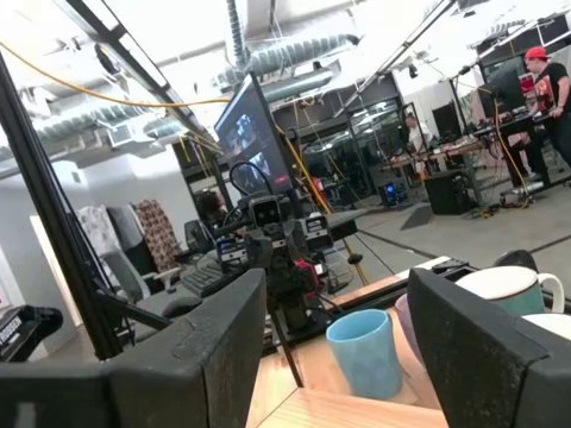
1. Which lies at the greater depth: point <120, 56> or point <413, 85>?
point <413, 85>
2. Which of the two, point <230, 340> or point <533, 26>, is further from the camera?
point <533, 26>
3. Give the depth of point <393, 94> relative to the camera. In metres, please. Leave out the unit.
5.44
